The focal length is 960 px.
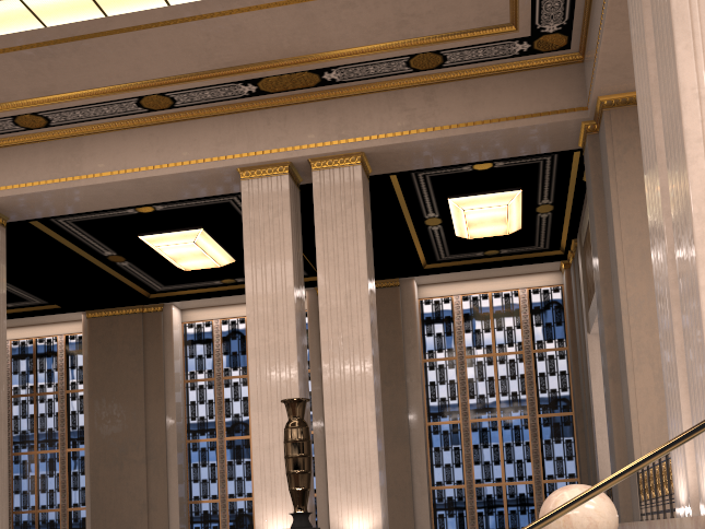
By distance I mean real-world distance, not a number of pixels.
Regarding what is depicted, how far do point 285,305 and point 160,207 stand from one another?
352 centimetres

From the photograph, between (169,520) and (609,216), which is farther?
(169,520)

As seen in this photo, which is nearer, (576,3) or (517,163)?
(576,3)

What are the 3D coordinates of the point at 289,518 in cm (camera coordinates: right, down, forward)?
(-84, 338, 1256)

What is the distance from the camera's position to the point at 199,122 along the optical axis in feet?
46.4

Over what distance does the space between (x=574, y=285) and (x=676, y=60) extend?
12.7 metres

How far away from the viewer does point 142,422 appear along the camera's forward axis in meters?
20.3

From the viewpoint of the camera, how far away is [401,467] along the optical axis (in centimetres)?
1911

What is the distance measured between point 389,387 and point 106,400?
6.21 meters

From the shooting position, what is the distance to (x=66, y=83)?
13.3 m

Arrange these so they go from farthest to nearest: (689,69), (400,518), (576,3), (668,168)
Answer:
(400,518) → (576,3) → (668,168) → (689,69)

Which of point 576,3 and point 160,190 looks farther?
point 160,190

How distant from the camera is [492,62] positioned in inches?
531

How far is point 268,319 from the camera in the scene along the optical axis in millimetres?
13366

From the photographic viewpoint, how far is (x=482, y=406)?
1983 cm

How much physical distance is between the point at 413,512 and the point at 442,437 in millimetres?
1757

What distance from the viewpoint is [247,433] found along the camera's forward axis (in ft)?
67.3

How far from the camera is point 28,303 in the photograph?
2081 centimetres

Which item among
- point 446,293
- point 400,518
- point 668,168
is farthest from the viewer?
point 446,293

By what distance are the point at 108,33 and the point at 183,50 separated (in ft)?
3.22

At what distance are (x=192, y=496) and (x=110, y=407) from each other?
264cm

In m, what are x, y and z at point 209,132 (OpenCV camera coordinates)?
(-2.04, -1.84, 14.08)

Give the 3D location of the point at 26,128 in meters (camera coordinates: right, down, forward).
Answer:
(-4.76, -1.97, 14.35)
